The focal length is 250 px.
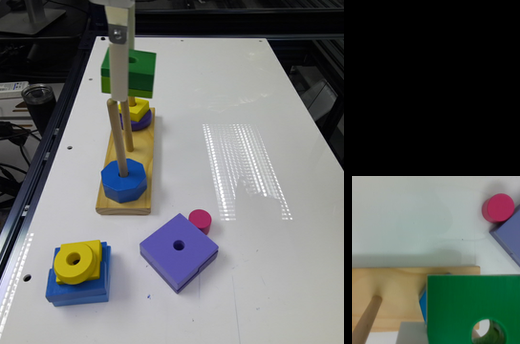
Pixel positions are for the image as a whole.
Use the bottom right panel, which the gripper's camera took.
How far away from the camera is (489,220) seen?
339mm

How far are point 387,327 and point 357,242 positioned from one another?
121 mm

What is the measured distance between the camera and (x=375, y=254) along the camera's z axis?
33.7cm

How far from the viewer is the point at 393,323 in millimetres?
331

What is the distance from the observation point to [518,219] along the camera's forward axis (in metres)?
0.325

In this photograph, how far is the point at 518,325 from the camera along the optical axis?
0.363ft

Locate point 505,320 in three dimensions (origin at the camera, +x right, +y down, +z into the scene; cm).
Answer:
(3.0, 2.6, 11.0)

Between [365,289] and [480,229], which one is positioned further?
[480,229]

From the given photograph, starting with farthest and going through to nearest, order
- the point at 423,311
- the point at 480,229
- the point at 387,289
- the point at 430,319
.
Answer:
1. the point at 480,229
2. the point at 387,289
3. the point at 423,311
4. the point at 430,319

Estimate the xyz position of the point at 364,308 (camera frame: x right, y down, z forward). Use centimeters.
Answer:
(-9.4, 6.4, 32.6)

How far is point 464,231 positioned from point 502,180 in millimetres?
83

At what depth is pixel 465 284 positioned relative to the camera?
0.363 feet

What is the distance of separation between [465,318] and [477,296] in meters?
0.011

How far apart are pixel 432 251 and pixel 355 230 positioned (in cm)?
10.6

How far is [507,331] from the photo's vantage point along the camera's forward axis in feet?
0.361

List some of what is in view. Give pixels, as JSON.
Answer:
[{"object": "green block", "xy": [486, 321]}]

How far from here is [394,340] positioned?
0.349 metres
